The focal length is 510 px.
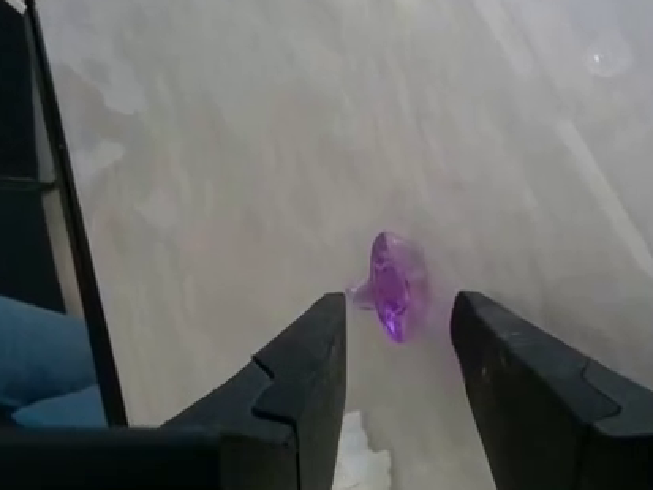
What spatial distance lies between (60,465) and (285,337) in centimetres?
5.0

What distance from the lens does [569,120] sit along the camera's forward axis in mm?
84

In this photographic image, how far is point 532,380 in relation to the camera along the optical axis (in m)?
0.072

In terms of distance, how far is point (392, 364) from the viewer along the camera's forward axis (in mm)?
108

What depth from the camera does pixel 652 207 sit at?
75 millimetres

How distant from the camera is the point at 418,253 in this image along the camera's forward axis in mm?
104

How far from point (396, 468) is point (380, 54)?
89 mm

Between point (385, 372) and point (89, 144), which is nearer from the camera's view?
point (385, 372)

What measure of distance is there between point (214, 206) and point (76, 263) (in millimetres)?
92

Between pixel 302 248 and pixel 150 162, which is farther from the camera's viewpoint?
pixel 150 162

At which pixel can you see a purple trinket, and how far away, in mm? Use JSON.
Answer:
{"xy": [394, 288], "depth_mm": 107}

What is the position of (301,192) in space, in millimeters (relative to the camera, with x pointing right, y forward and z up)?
(-6, 127, 13)

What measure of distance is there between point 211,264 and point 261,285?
0.89 inches

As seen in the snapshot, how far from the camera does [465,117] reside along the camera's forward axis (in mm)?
97

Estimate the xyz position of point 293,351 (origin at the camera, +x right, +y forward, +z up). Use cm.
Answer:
(-0.5, 7.8, -1.6)

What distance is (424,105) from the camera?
10.3cm

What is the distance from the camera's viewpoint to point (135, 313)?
7.09 inches

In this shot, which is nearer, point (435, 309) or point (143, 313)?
point (435, 309)
